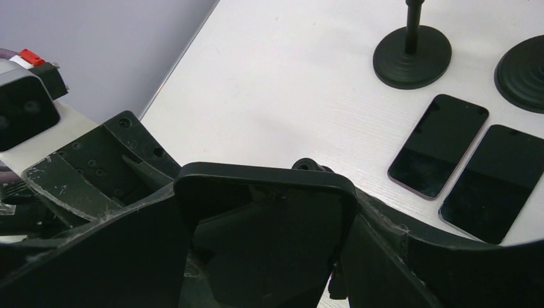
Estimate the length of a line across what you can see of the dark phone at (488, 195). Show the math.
Real span ≈ 14.4 cm
Edge pixels: (466, 232), (526, 133)
Span in pixels = √((526 − 466)² + (232 − 133)²) = 116 px
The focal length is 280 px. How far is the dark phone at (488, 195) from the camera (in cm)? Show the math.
Depth = focal length × real span / span in pixels = 280 × 14.4 / 116 = 34.8 cm
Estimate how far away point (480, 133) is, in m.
0.37
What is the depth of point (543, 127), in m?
0.34
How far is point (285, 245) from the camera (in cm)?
11.4
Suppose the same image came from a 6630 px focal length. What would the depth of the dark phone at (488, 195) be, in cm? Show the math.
Depth = focal length × real span / span in pixels = 6630 × 14.4 / 116 = 823.0 cm
